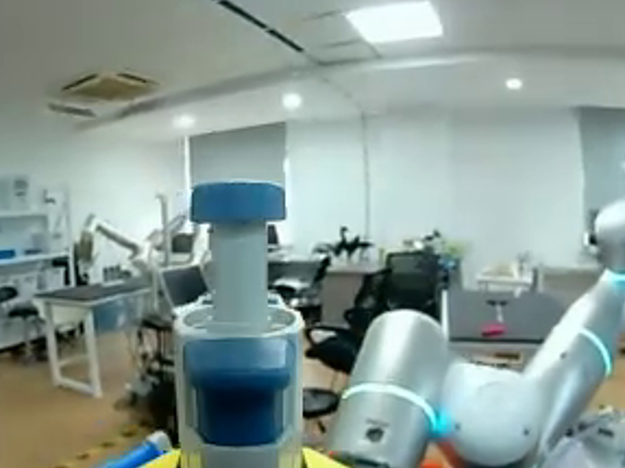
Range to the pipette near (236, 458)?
0.08 meters from the camera.

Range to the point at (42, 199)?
4.56 meters, roughly.

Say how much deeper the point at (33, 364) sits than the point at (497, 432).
Roughly 3.19 meters farther from the camera.

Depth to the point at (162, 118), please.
I'd estimate 5.22 meters.

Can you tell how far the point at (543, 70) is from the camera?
3.65 meters, roughly.

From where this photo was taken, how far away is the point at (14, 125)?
About 4.31 meters from the camera.

